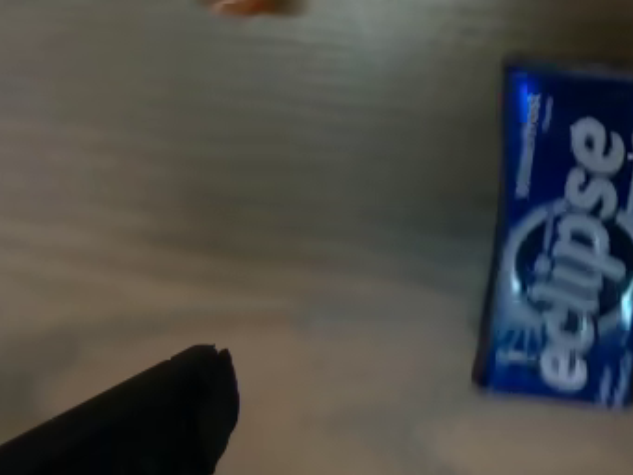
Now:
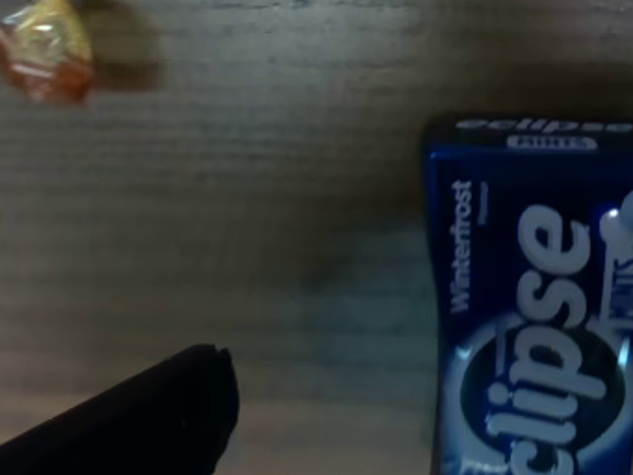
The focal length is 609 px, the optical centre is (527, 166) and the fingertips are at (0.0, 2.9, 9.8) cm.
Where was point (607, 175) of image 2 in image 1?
out of view
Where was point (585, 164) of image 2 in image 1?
[626, 90]
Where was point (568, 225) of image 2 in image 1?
[609, 135]
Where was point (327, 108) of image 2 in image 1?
[428, 41]
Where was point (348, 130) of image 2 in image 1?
[441, 60]
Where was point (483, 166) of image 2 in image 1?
[551, 84]
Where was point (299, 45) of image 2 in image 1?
out of view
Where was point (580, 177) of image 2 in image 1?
[621, 99]
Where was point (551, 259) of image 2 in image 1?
[594, 161]
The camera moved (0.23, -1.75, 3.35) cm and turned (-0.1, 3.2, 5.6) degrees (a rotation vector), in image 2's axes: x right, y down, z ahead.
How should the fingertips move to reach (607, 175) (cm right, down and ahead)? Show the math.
Match in image 1: out of view, so can't triangulate
Depth ≈ 9.1 cm
Right of the camera = (x - centre x) * depth / focal length = (607 - 527) * 9.1 / 609 = 1.2 cm
Down from the camera = (y - centre y) * depth / focal length = (175 - 166) * 9.1 / 609 = 0.1 cm
Offset = (right, down, depth) - fingertips = (1.2, 0.1, 9.1) - (0.0, 2.9, 9.8) = (1.2, -2.8, -0.7) cm
Between the fingers? no
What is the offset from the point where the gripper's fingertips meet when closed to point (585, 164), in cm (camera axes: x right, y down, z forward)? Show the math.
Match in image 1: (626, 90)
Lens distortion: small
With the camera's turn undone = (626, 90) rotated by (0.1, -3.2, -5.6) degrees = (584, 82)
Parallax in y = 82 - 164 = -82 px
Pixels from centre = 82 - 166 = -84 px
Depth = (focal length * move down - pixels from centre * move ahead) / parallax = (609 * (-1.75) - (-84) * 3.35) / (-82) = (-1065.75 - (-281.4)) / (-82) = -784.35 / (-82) = 9.6 cm
Right of the camera = (x - centre x) * depth / focal length = (585 - 527) * 9.6 / 609 = 0.9 cm
Down from the camera = (y - centre y) * depth / focal length = (164 - 166) * 9.6 / 609 = 0.0 cm
Offset = (right, down, depth) - fingertips = (0.9, 0.0, 9.6) - (0.0, 2.9, 9.8) = (0.9, -2.9, -0.2) cm
Between the fingers? no
